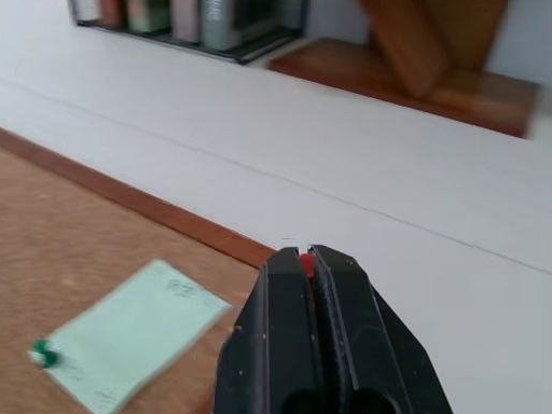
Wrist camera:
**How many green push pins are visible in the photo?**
There is one green push pin visible.

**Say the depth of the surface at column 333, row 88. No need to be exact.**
The depth is 462 mm.

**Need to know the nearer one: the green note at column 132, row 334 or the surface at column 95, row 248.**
Looks like the green note at column 132, row 334.

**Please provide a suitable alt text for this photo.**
A dark gripper is positioned before a wood-framed corkboard and a white wall with shelving above.

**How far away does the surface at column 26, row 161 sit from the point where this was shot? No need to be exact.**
It's about 296 mm away.

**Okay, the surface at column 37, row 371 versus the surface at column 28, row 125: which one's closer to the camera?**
The surface at column 37, row 371, by the look of it.

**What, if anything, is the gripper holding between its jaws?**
A small red object

